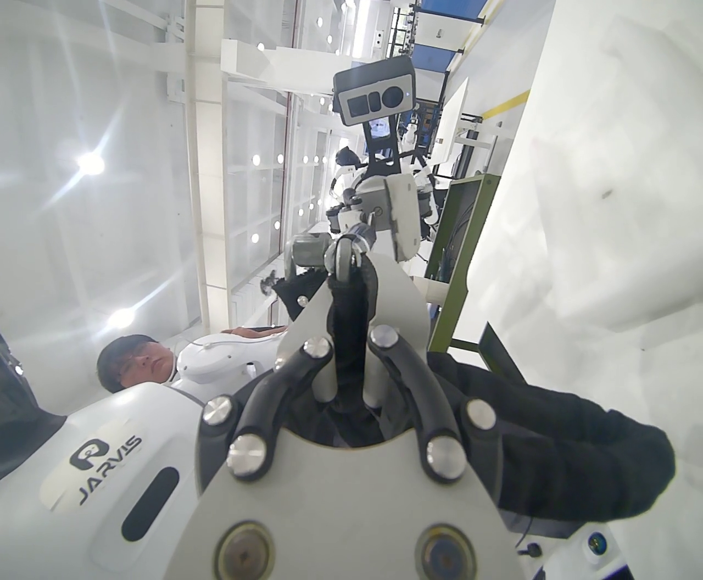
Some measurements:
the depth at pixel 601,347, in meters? 0.24 m
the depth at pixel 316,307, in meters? 0.11 m
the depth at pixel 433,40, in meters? 4.30 m
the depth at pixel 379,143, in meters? 0.25 m
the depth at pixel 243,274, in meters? 5.00 m
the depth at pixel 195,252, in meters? 4.01 m
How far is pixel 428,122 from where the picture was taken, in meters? 5.02 m
